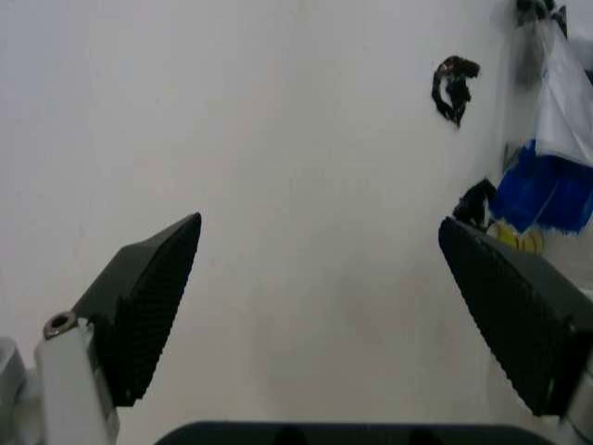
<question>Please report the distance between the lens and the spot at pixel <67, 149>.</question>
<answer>37.7 cm.</answer>
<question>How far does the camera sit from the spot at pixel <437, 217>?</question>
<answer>42.3 cm.</answer>
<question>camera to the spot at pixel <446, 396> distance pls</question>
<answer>46.4 cm.</answer>
